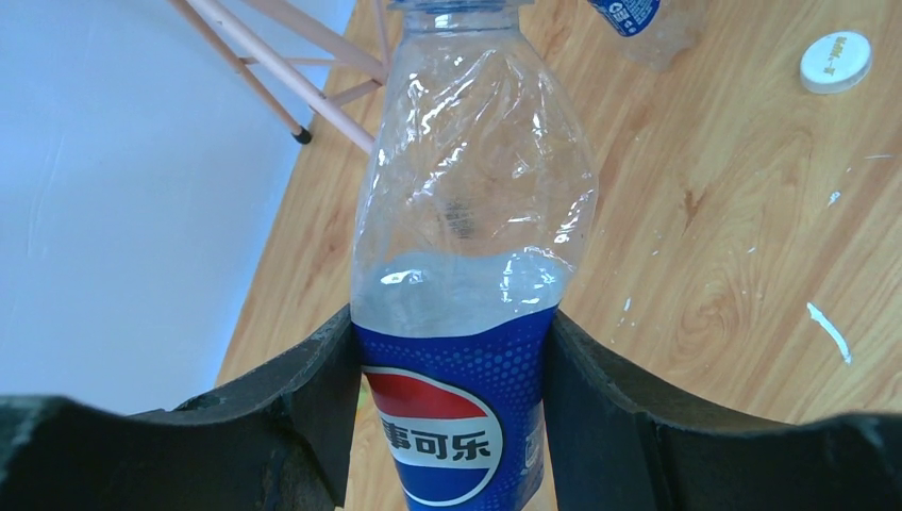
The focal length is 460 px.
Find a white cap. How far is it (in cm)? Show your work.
Position in the image: (834, 66)
Opposite edges: (832, 34), (839, 91)
Apparent size = √((839 − 832)² + (91 − 34)²) = 57 px
Physical size ≈ 3.1 cm
Distance = focal length × physical size ÷ apparent size = 460 × 3.1 ÷ 57 = 25.0 cm
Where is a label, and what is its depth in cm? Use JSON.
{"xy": [455, 385], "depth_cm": 11.9}
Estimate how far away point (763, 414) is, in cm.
24.8
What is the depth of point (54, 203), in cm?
49.5
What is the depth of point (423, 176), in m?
0.108
